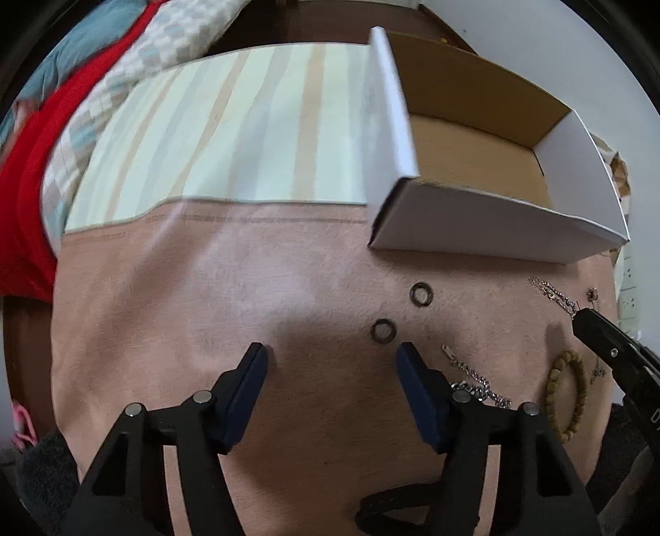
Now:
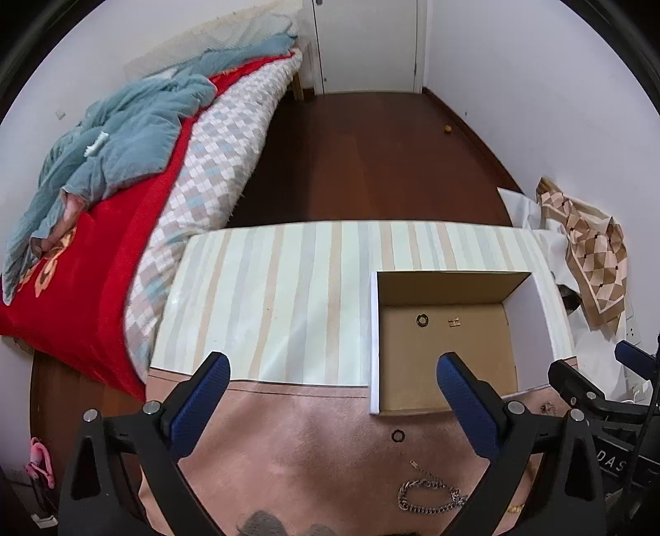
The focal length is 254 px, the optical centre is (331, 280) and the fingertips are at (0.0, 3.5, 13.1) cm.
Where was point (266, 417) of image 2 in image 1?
[192, 260]
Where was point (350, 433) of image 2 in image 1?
[336, 286]
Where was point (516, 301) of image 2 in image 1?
[554, 145]
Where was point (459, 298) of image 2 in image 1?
[485, 121]
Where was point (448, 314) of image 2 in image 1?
[471, 137]
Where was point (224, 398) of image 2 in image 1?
[137, 236]
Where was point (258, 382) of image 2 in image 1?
[183, 202]
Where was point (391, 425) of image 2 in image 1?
[407, 273]
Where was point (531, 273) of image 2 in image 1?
[571, 110]
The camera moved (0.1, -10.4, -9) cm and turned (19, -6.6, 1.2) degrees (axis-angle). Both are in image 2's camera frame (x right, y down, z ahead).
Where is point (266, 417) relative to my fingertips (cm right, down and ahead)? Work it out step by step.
In image 1: (192, 260)
Lens distortion: too large to triangulate
Estimated depth ≈ 22.4 cm
Right of the camera ≈ -6.7 cm
Down from the camera ≈ 13.9 cm
From the fingertips = (right, down, depth) - fingertips = (-6.7, 13.9, 22.4) - (0.0, 3.5, 13.1) = (-6.7, 10.4, 9.3) cm
Between the fingers? no
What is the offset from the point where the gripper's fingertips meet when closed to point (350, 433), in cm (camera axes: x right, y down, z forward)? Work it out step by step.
In image 1: (336, 286)
Lens distortion: too large to triangulate
Estimated depth ≈ 21.4 cm
Right of the camera ≈ 1.8 cm
Down from the camera ≈ 15.0 cm
From the fingertips = (right, down, depth) - fingertips = (1.8, 15.0, 21.4) - (0.0, 3.5, 13.1) = (1.8, 11.5, 8.3) cm
Between the fingers? no
